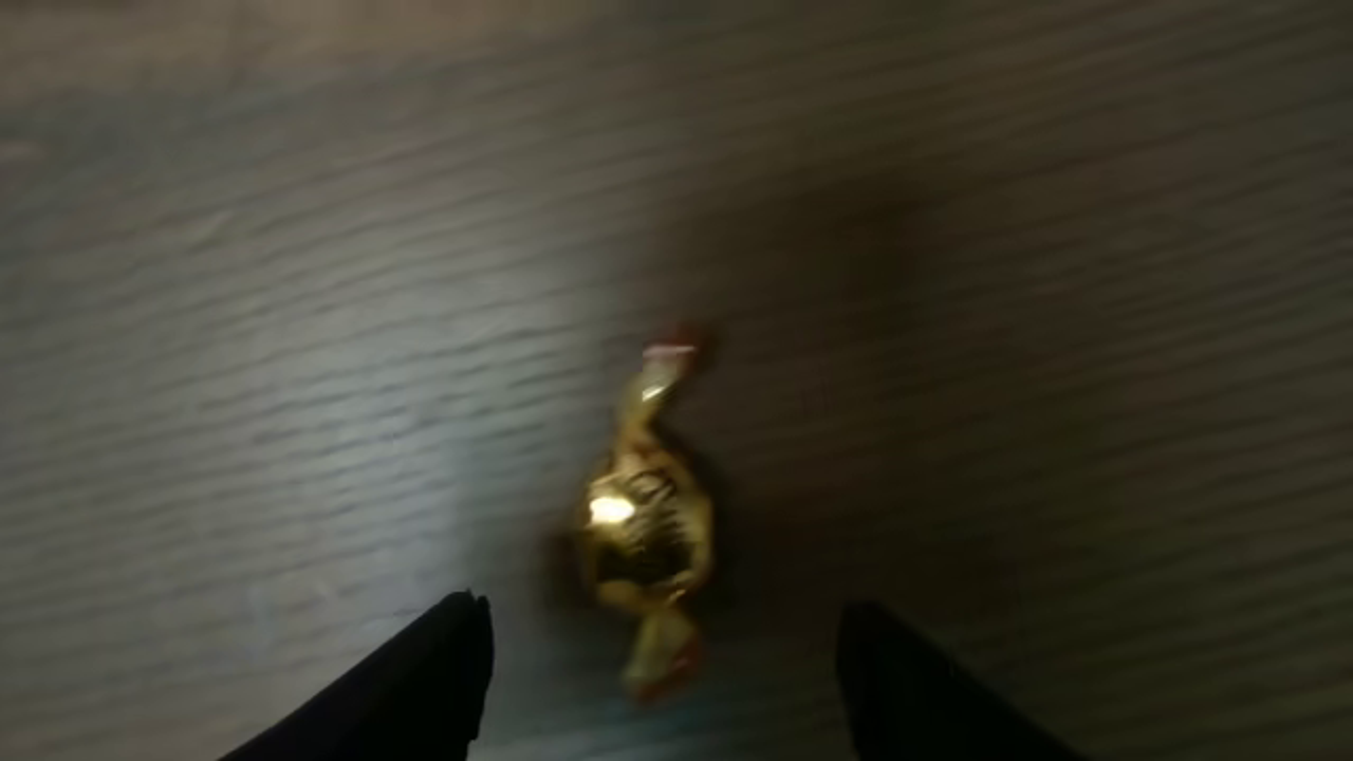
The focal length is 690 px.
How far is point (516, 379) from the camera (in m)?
0.114
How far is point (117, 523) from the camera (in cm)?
11.4
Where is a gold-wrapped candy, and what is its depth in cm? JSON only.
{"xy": [645, 527], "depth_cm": 10.5}
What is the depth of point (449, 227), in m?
0.113
